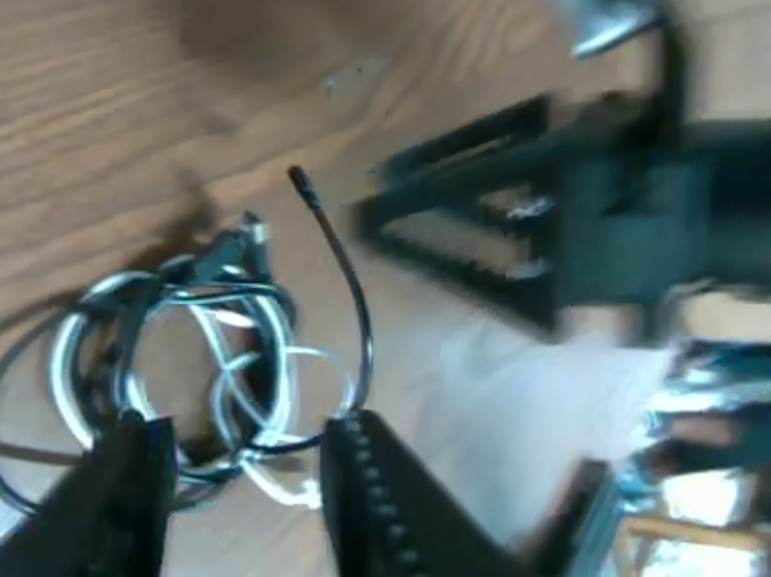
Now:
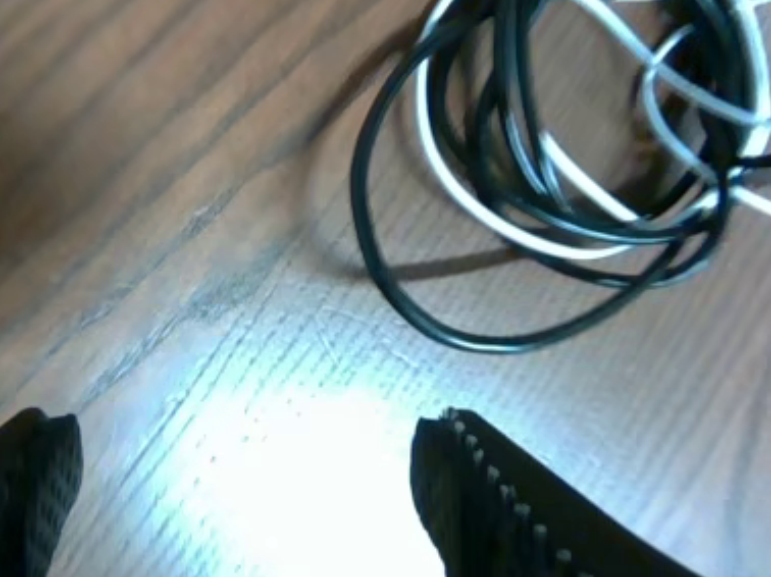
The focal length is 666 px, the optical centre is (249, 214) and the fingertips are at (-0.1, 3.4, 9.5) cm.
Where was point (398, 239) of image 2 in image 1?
[14, 425]
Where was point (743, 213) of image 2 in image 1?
[247, 480]
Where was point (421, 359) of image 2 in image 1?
out of view
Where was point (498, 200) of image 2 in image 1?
[92, 422]
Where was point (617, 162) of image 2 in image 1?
[185, 423]
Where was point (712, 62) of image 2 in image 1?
[258, 379]
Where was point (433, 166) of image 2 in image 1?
[54, 387]
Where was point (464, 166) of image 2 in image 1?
[77, 392]
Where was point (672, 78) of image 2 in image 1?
[231, 383]
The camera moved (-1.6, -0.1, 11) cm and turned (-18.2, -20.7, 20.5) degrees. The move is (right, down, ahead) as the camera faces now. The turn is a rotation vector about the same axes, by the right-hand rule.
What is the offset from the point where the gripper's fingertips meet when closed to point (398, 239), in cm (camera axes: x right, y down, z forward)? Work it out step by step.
Same point in image 1: (14, 425)
Lens distortion: small
Without the rotation = (14, 425) rotated by (18.2, 20.7, -20.5) degrees = (310, 226)
Parallax in x = 310 - 398 = -88 px
Pixels from centre = 310 - 249 = 61 px
Depth = (focal length * move right - pixels from centre * move ahead) / parallax = (666 * (-1.6) - 61 * 11) / (-88) = (-1065.6 - 671) / (-88) = -1736.6 / (-88) = 19.7 cm
Right of the camera = (x - centre x) * depth / focal length = (398 - 249) * 19.7 / 666 = 4.4 cm
Down from the camera = (y - centre y) * depth / focal length = (239 - 214) * 19.7 / 666 = 0.7 cm
Offset = (right, down, depth) - fingertips = (4.4, 0.7, 19.7) - (-0.1, 3.4, 9.5) = (4.5, -2.7, 10.2) cm
Is that point where the fingertips would close? no
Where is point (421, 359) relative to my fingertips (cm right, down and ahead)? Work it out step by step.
Same point in image 1: out of view, so can't triangulate
Depth by eye: about 19.3 cm
Right of the camera = (x - centre x) * depth / focal length = (421 - 249) * 19.3 / 666 = 5.0 cm
Down from the camera = (y - centre y) * depth / focal length = (359 - 214) * 19.3 / 666 = 4.2 cm
Offset = (right, down, depth) - fingertips = (5.0, 4.2, 19.3) - (-0.1, 3.4, 9.5) = (5.1, 0.8, 9.8) cm
Is that point where the fingertips would close? no
